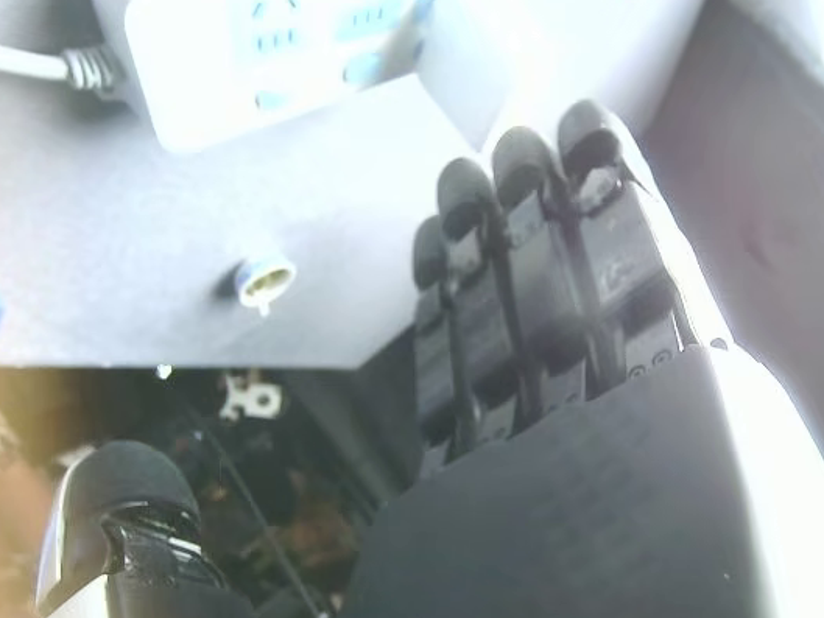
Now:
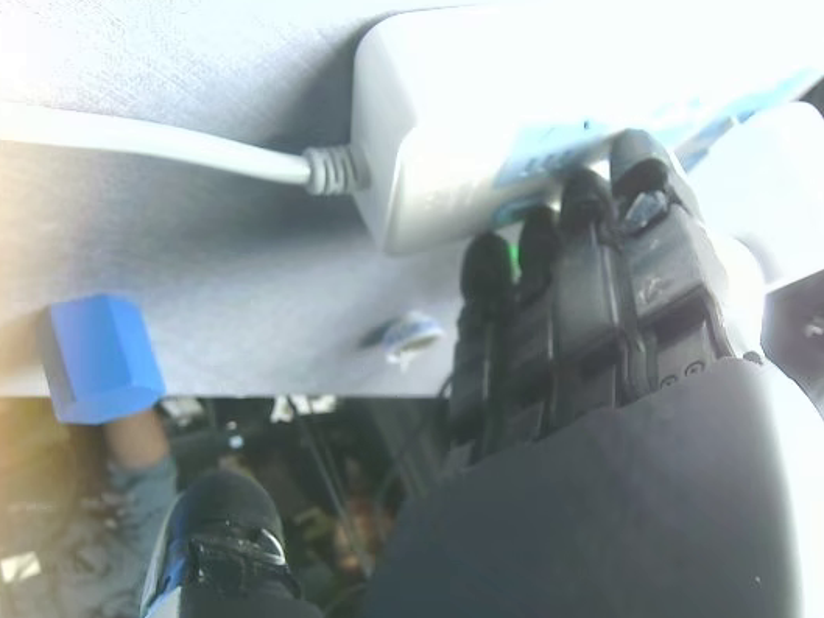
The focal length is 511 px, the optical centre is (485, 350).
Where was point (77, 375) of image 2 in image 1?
out of view
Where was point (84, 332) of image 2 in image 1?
out of view
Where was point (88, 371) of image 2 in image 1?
out of view
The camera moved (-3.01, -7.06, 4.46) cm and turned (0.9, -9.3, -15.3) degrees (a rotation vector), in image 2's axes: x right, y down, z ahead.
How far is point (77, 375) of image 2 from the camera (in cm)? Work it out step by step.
Match in image 1: out of view, so can't triangulate
Depth by eye: about 15.6 cm
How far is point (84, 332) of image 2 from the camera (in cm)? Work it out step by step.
Match in image 1: out of view, so can't triangulate
Depth by eye: about 16.0 cm
